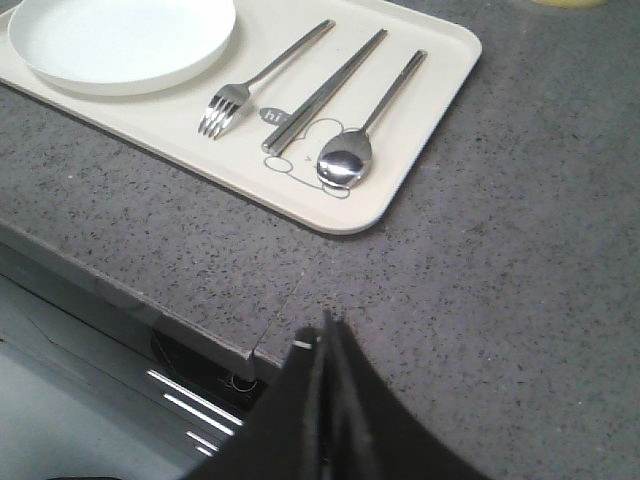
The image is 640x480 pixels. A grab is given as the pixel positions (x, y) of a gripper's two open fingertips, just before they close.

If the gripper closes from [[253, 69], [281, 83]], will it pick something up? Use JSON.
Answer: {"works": true}

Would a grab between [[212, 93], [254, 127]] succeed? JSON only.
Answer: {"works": true}

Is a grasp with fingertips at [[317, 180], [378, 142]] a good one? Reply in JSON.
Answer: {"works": false, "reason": "slips"}

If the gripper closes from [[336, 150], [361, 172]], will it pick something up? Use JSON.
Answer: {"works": false, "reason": "too_narrow"}

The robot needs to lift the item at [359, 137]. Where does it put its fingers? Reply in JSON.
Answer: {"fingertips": [[322, 137], [377, 186]]}

